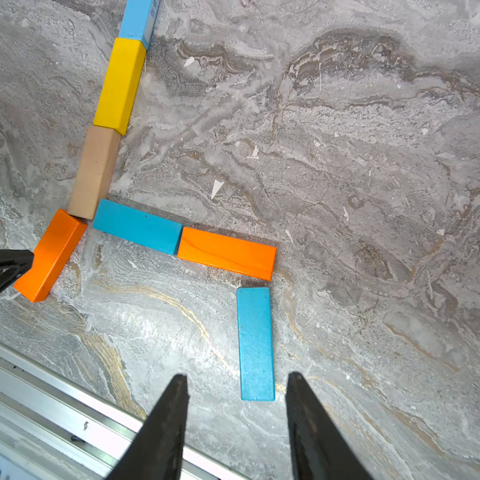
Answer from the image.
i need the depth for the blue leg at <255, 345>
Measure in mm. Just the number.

238

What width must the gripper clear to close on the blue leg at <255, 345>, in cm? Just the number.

3.0

